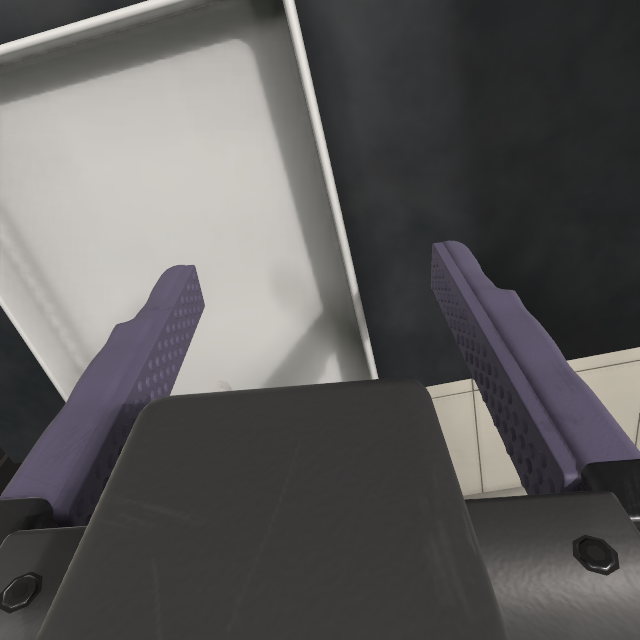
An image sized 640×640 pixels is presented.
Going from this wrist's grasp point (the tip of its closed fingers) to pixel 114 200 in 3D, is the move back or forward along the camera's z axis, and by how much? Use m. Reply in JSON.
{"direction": "forward", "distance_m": 0.034}

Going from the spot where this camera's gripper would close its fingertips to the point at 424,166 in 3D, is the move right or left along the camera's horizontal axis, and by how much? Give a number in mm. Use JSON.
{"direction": "right", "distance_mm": 45}

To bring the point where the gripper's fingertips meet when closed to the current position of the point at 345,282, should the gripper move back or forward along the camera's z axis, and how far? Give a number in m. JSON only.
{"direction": "forward", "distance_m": 0.053}

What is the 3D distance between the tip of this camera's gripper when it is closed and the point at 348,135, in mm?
64

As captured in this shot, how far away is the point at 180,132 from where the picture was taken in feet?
0.62

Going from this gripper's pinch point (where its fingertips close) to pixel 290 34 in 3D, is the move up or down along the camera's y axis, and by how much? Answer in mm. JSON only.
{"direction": "up", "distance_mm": 85}

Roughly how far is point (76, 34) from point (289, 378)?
168mm

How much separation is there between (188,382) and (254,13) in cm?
17.0

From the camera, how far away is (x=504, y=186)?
0.20 meters

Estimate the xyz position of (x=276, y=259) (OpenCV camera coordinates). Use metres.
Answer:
(-0.020, -0.027, 0.216)

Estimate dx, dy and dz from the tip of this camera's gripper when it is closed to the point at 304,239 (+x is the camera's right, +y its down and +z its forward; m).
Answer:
(-0.005, -0.020, 0.043)

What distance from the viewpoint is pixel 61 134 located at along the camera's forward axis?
188 mm

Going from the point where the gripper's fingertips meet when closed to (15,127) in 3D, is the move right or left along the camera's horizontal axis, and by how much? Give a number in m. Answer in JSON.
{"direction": "left", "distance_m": 0.117}

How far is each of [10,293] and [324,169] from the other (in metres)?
0.15

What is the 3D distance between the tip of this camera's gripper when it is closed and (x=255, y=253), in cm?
5.6

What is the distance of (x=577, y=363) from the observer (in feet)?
3.67

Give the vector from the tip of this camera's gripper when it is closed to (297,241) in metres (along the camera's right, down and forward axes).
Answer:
(-0.008, -0.019, 0.044)

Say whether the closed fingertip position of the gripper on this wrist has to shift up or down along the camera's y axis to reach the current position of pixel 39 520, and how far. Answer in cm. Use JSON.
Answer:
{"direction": "down", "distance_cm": 4.8}

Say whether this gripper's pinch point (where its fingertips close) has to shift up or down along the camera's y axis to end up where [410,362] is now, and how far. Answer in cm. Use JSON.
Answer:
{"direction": "down", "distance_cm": 3.8}

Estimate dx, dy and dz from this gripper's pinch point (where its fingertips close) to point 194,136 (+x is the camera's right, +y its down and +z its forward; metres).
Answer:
(-0.048, -0.057, 0.021)
